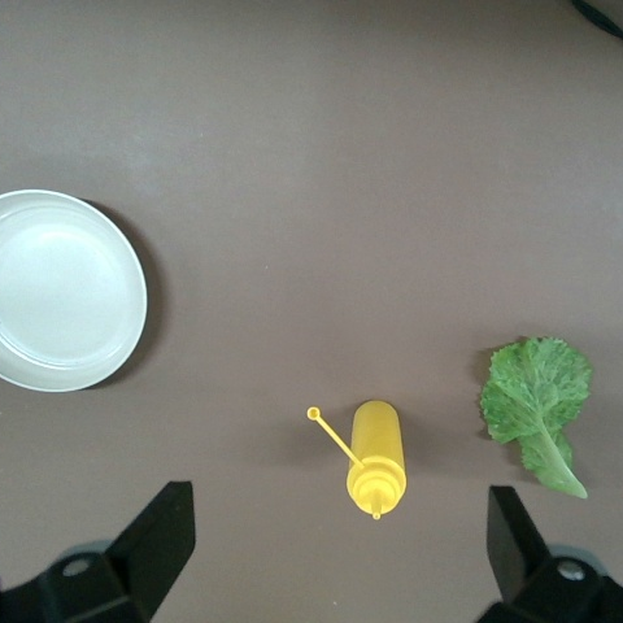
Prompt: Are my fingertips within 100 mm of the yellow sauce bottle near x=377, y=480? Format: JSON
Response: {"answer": false}

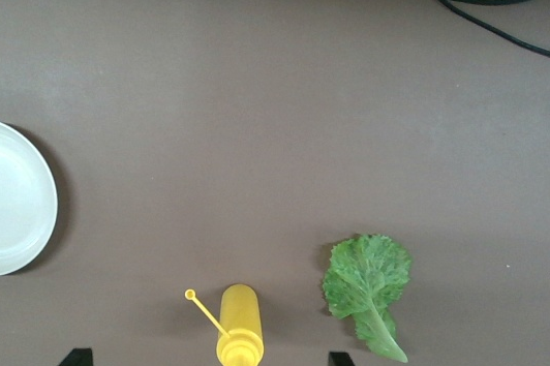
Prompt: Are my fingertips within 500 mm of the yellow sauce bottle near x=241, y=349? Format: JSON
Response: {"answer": true}

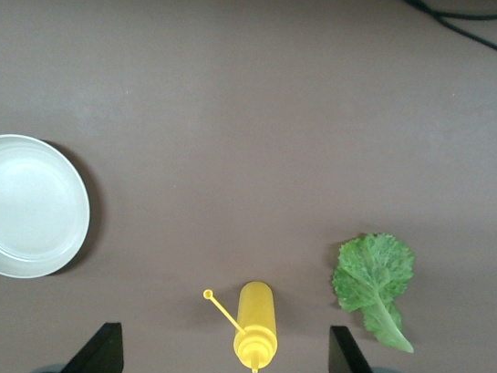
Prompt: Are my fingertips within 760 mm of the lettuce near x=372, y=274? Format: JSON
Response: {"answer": true}

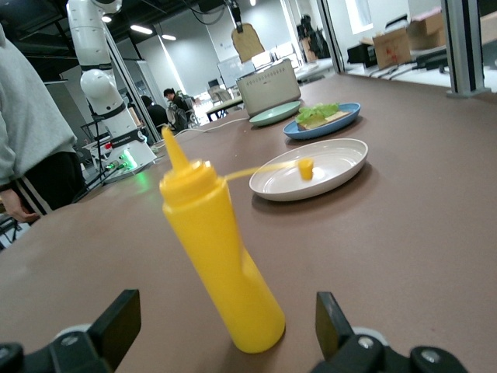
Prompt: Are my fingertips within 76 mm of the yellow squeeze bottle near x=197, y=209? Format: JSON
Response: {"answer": true}

